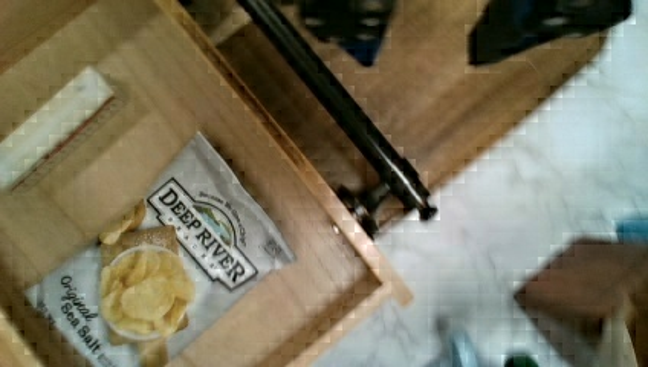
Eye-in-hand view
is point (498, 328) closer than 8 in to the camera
nope
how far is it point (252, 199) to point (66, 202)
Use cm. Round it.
Just about 16 cm.
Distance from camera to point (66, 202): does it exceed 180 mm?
yep
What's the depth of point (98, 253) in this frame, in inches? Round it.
About 14 in.
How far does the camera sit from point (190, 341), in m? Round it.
0.37 m from the camera.
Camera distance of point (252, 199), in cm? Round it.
Close to 38 cm.
